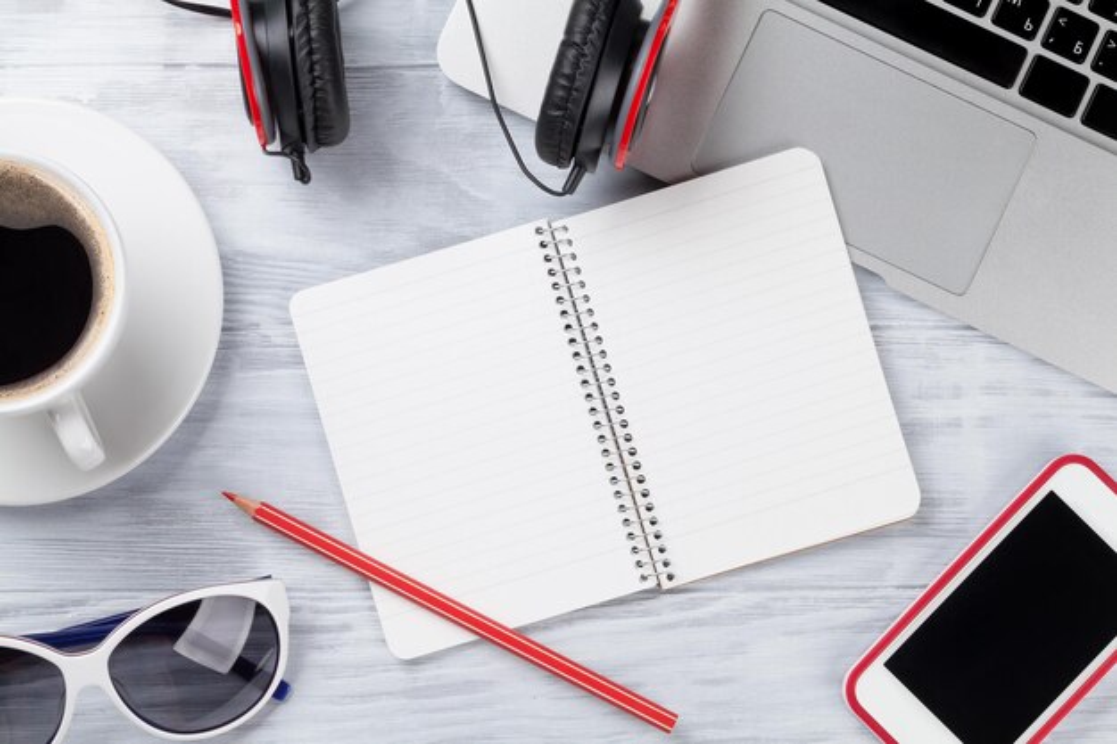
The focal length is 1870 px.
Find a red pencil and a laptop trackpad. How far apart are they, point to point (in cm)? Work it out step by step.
Red pencil: pixel (457, 612), depth ≈ 64.6 cm
Laptop trackpad: pixel (877, 148), depth ≈ 64.7 cm
Offset in the image plane ≈ 21.6 cm
Depth offset = 64.7 − 64.6 = 0.1 cm
Total distance = √(offset in the image plane² + depth offset²) = √(21.6² + 0.1²) = 21.6 cm
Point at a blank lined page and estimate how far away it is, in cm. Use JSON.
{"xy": [746, 364], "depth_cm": 65.5}
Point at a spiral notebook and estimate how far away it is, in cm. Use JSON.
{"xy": [607, 402], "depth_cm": 65.4}
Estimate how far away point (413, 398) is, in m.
0.65
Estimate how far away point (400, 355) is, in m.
0.65
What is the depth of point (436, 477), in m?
0.65
